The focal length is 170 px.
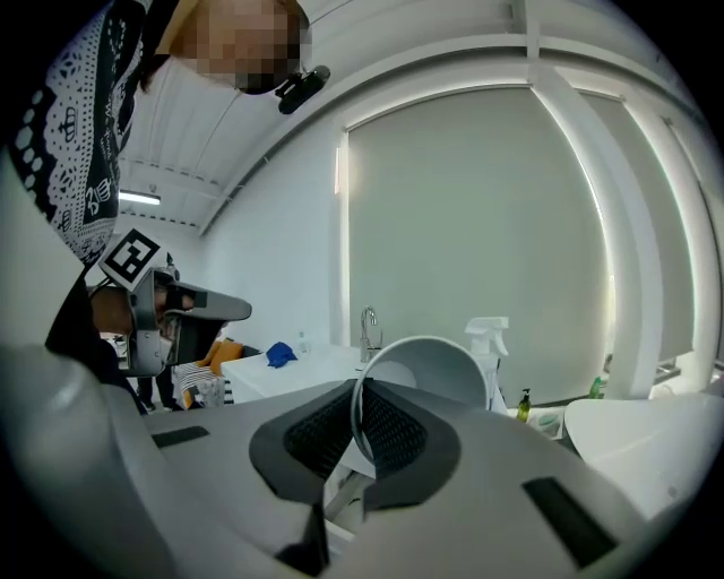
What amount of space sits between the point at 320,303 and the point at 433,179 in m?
1.02

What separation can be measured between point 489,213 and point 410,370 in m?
0.99

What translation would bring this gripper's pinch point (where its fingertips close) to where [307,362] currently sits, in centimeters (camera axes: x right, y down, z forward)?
(-26.9, 29.1, 69.5)

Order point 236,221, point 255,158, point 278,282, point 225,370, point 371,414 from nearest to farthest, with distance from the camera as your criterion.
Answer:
point 371,414, point 225,370, point 278,282, point 255,158, point 236,221

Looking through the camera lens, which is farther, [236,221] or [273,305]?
[236,221]

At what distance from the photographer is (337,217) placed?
1071 mm

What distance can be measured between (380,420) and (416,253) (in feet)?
3.03

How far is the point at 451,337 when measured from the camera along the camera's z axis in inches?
31.43

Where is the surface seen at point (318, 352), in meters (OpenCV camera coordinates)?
(-0.250, 0.335, 0.935)

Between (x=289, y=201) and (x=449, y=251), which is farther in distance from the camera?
(x=289, y=201)

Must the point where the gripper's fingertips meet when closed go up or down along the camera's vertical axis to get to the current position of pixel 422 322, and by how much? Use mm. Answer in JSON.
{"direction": "down", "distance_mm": 100}

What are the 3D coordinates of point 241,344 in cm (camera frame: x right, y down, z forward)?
(-117.5, 48.8, 142.0)

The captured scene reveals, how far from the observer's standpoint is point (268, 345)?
1316mm

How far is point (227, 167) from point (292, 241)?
1955mm

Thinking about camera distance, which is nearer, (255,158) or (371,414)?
(371,414)

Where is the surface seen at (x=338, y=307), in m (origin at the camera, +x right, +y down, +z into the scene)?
(-0.142, 0.078, 1.036)

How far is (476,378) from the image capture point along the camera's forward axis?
4.15 inches

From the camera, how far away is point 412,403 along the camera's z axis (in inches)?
2.82

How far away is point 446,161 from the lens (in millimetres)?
813

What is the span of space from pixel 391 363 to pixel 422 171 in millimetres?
1173

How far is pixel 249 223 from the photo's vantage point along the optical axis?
163.2cm

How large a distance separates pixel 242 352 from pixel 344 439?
179.8 cm

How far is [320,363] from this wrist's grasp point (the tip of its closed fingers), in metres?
0.78

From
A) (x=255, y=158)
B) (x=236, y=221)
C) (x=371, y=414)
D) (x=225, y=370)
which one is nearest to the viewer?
(x=371, y=414)

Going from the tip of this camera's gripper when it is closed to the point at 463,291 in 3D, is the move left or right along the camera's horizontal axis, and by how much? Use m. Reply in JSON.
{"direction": "right", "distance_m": 0.521}

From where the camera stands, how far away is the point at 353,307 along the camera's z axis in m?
1.09

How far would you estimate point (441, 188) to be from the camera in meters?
0.83
